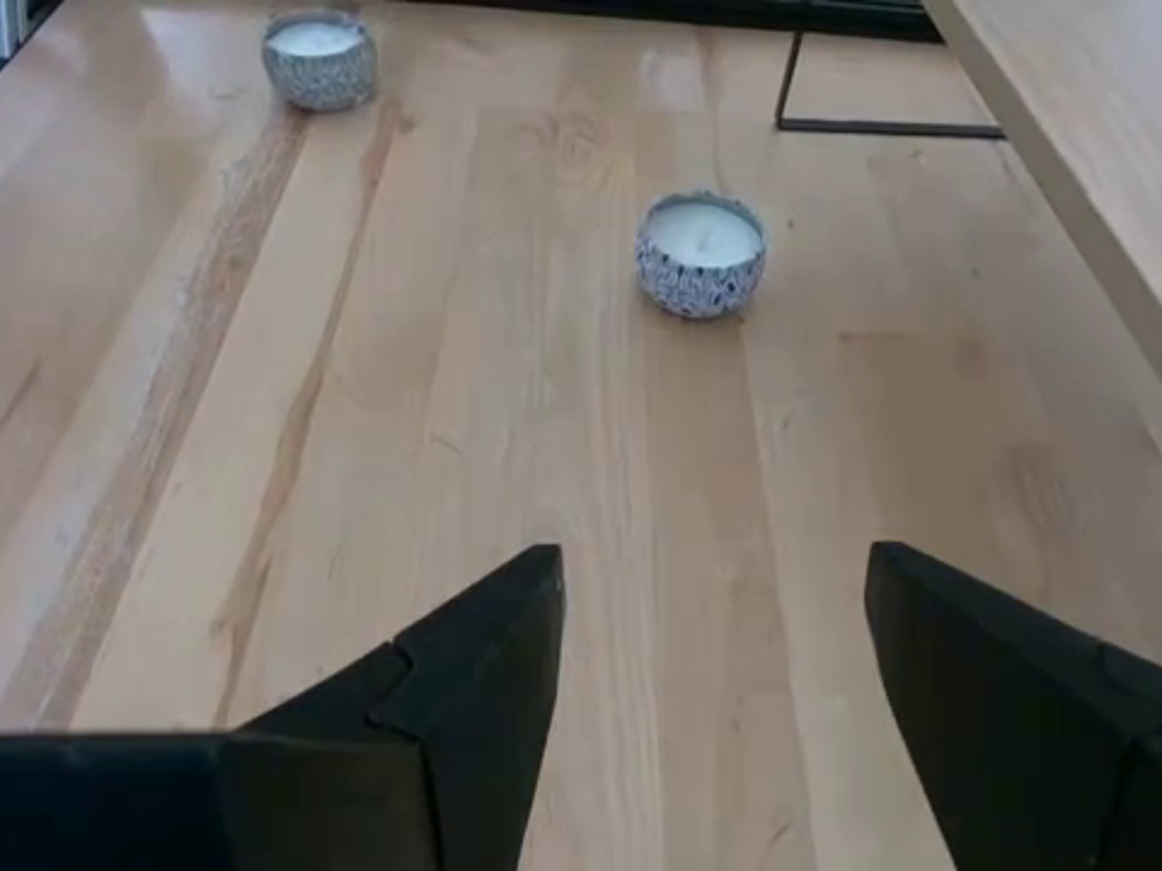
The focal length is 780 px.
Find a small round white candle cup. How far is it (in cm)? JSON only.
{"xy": [700, 250], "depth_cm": 35.7}
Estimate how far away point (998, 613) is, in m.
0.08
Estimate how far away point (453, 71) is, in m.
0.50
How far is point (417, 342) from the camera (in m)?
0.35
